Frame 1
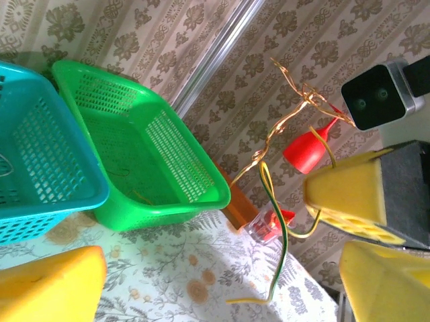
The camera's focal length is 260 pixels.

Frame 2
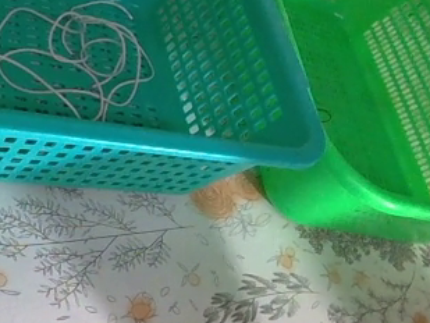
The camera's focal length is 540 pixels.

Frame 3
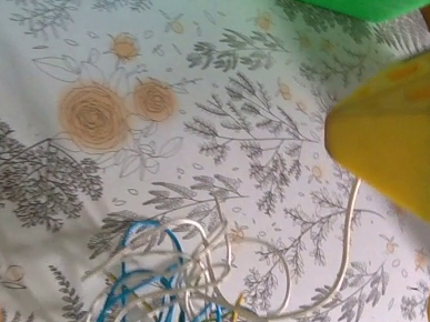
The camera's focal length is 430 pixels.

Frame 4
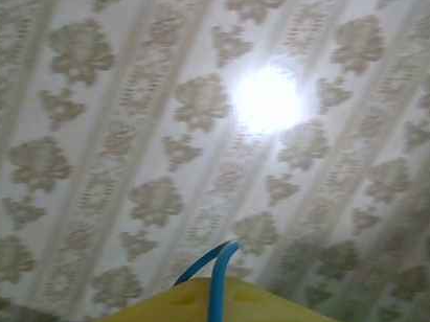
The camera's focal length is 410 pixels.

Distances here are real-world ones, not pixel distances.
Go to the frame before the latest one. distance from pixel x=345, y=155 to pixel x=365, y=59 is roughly 33.2 centimeters
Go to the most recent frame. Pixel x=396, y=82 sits 50.2 centimeters from the camera.
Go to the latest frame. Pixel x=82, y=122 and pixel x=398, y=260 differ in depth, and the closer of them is pixel x=82, y=122.
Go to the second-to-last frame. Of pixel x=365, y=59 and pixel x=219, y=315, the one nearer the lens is pixel x=219, y=315.
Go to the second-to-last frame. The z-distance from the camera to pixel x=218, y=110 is 29.4 centimeters.
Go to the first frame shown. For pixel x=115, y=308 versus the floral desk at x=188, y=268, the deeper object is the floral desk at x=188, y=268.
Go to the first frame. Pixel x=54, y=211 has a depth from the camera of 24.3 centimeters.
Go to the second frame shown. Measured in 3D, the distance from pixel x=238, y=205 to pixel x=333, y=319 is 11.1 centimeters.
